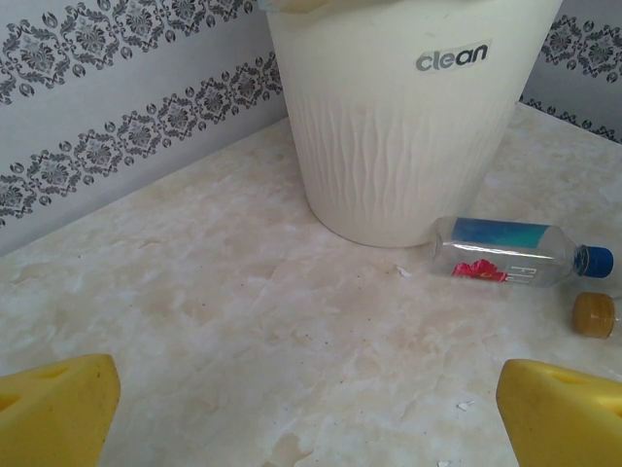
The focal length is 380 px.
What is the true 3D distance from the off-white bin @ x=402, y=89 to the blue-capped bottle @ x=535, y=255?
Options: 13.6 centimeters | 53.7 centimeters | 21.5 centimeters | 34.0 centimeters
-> 21.5 centimeters
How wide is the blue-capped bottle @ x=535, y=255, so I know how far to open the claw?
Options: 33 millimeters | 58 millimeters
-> 58 millimeters
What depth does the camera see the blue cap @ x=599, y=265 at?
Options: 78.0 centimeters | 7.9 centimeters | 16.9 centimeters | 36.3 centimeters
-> 36.3 centimeters
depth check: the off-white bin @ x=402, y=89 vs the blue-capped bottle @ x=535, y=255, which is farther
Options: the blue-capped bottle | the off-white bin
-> the blue-capped bottle
